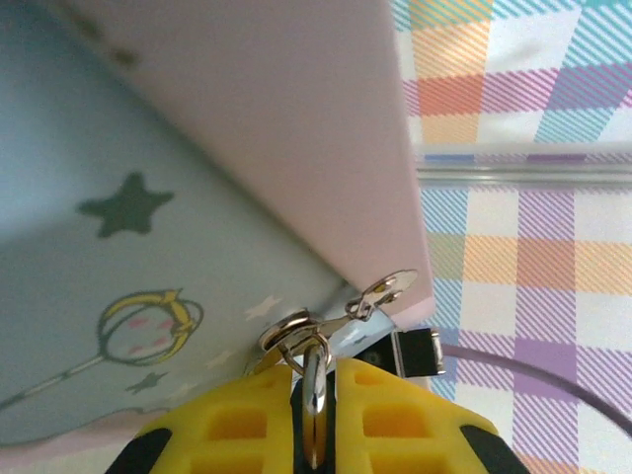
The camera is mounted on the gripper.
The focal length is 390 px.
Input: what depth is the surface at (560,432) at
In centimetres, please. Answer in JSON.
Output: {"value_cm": 59.1}
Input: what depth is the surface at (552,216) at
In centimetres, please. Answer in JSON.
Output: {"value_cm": 69.3}
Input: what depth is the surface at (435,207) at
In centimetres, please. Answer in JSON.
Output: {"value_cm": 76.5}
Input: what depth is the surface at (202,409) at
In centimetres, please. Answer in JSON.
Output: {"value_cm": 6.9}
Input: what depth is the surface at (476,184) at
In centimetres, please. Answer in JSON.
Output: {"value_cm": 74.2}
